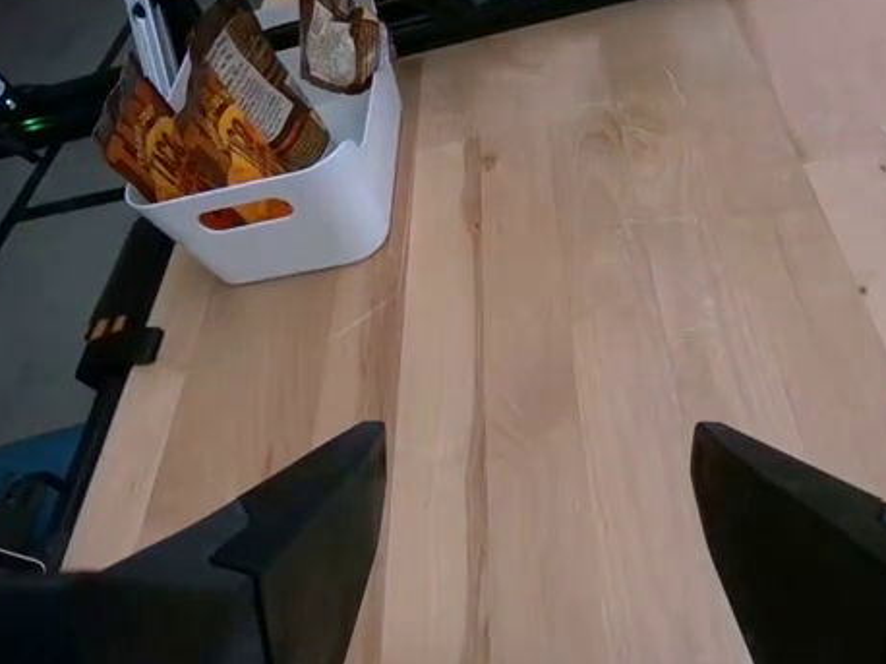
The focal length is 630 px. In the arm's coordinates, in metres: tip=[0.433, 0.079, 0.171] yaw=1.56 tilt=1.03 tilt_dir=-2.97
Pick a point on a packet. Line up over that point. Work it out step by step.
Packet: pixel (343, 31)
Going straight down, the gripper lands at: (643, 644)
Gap right in the picture ≈ -0.113 m
Gap up in the picture ≈ 0.312 m
Picture right, in the arm's axes = (cos(yaw), sin(yaw)) = (cos(1.56), sin(1.56)) = (0.011, 1.000)
Picture up, in the arm's axes = (-sin(yaw), cos(yaw)) = (-1.000, 0.011)
Move = gap right × picture right + gap up × picture up = -0.113 × (0.011, 1.000) + 0.312 × (-1.000, 0.011) = (-0.313, -0.110) m
New position = tip + move = (0.433, 0.079) + (-0.313, -0.110) = (0.120, -0.031) m
Distance to move = √((-0.313)² + (-0.110)²) = 0.332 m
Already lined up (within 0.02 m)? 0.332 ≥ 0.02, so no
